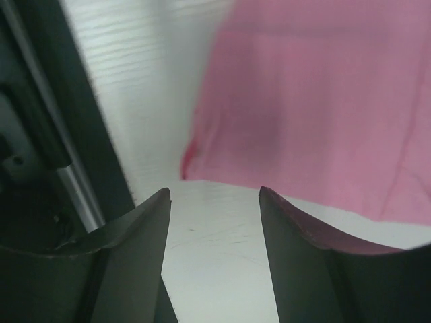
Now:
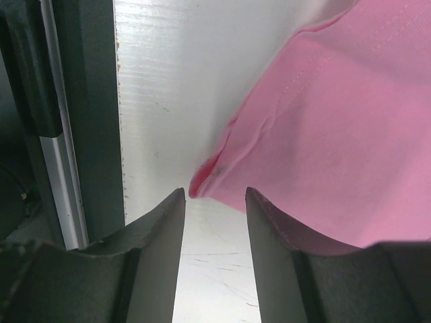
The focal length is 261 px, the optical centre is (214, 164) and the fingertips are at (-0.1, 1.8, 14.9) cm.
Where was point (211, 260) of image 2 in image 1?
[222, 237]
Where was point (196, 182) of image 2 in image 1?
[184, 167]
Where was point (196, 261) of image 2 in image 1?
[208, 240]
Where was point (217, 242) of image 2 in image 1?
[222, 218]
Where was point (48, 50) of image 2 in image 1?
[45, 101]
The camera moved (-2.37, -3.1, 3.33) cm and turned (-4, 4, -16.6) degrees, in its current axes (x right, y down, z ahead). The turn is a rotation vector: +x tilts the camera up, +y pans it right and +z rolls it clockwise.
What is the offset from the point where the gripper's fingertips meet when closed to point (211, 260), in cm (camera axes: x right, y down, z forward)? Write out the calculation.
In image 1: (222, 237)
Lens distortion: small
With the camera's turn undone = (222, 237) rotated by (4, -4, 16.6) degrees = (186, 215)
Parallax in y = 215 − 260 = -45 px
Pixels from centre = 215 − 164 = 51 px
Depth = (focal length × move down − pixels from centre × move ahead) ÷ parallax = (261 × (-3.1) − 51 × 3.33) ÷ (-45) = (-809.1 − 169.83) ÷ (-45) = -978.93 ÷ (-45) = 21.8 cm
Right of the camera = (x − centre x) × depth ÷ focal length = (211 − 214) × 21.8 ÷ 261 = -0.3 cm
Down from the camera = (y − centre y) × depth ÷ focal length = (260 − 164) × 21.8 ÷ 261 = 8.0 cm
From the fingertips = (right, down, depth) − fingertips = (-0.3, 8.0, 21.8) − (-0.1, 1.8, 14.9) = (-0.2, 6.2, 6.9) cm
Would the fingertips close on that exact spot? no
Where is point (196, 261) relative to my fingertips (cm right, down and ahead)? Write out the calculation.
In image 1: (208, 240)
Lens distortion: small
With the camera's turn undone = (208, 240) rotated by (4, -4, 16.6) degrees = (172, 214)
Parallax in y = 214 − 261 = -47 px
Pixels from centre = 214 − 164 = 50 px
Depth = (focal length × move down − pixels from centre × move ahead) ÷ parallax = (261 × (-3.1) − 50 × 3.33) ÷ (-47) = (-809.1 − 166.5) ÷ (-47) = -975.6 ÷ (-47) = 20.8 cm
Right of the camera = (x − centre x) × depth ÷ focal length = (196 − 214) × 20.8 ÷ 261 = -1.4 cm
Down from the camera = (y − centre y) × depth ÷ focal length = (261 − 164) × 20.8 ÷ 261 = 7.7 cm
From the fingertips = (right, down, depth) − fingertips = (-1.4, 7.7, 20.8) − (-0.1, 1.8, 14.9) = (-1.3, 5.9, 5.9) cm
Would the fingertips close on that exact spot? no
